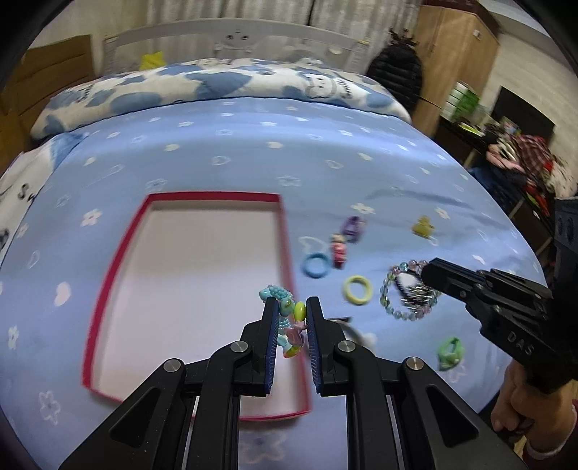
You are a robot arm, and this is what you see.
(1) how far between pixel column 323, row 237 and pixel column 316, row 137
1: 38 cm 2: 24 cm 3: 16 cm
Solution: 1
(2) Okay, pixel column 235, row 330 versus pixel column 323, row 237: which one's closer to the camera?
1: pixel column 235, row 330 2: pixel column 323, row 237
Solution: 1
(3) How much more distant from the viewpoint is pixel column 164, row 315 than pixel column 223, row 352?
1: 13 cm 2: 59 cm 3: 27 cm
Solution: 1
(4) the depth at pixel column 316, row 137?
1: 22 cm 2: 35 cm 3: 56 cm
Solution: 3
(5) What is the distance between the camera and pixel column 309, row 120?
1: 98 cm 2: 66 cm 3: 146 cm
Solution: 2
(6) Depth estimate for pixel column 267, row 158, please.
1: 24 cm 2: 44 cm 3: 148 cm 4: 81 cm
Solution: 2
